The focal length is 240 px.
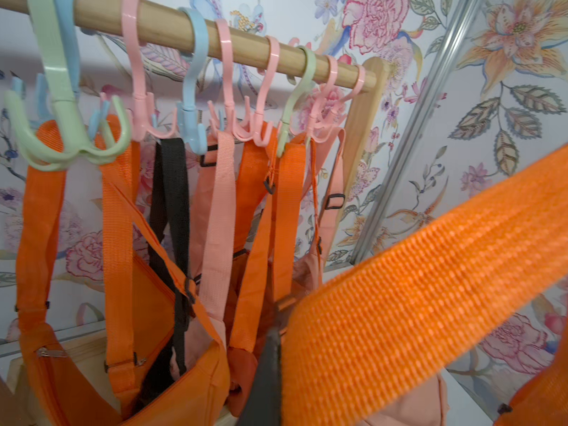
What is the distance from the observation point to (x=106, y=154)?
17.7 centimetres

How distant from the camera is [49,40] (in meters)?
0.156

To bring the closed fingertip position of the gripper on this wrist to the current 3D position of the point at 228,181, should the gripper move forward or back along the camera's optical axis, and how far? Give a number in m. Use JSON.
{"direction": "forward", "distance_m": 0.187}

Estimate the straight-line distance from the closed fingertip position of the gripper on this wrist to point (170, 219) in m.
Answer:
0.206

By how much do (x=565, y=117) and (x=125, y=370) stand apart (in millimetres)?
808

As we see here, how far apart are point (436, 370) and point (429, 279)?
0.020 m

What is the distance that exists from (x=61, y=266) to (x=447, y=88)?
3.172 ft

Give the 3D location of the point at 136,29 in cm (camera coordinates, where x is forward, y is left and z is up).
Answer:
(17.8, 11.2, 13.0)

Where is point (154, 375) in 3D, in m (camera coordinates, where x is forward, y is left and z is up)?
(0.332, 0.177, -0.208)

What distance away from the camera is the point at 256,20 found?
1.342 ft

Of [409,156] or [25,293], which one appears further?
[409,156]

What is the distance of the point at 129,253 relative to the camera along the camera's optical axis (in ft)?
0.797

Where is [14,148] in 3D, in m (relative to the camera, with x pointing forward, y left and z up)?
(0.354, 0.402, 0.091)

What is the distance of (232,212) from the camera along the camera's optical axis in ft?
0.974

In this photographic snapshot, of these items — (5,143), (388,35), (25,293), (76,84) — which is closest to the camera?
(76,84)

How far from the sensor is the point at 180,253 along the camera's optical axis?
265 millimetres

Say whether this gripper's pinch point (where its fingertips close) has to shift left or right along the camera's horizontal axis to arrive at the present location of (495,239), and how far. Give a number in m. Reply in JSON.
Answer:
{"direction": "right", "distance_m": 0.057}

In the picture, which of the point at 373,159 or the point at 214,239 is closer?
the point at 214,239

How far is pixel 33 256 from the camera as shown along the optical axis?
24.0 centimetres

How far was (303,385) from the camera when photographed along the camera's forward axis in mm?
66

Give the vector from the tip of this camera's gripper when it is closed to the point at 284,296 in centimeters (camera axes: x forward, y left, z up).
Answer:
(27.4, 0.0, -7.1)

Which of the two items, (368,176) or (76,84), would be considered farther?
(368,176)

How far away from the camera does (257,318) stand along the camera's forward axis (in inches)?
13.45

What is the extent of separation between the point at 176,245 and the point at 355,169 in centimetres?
31.3

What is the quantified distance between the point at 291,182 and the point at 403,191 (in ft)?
1.831

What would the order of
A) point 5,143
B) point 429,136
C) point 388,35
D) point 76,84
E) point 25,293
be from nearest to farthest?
point 76,84
point 25,293
point 5,143
point 388,35
point 429,136

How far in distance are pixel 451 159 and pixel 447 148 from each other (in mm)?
30
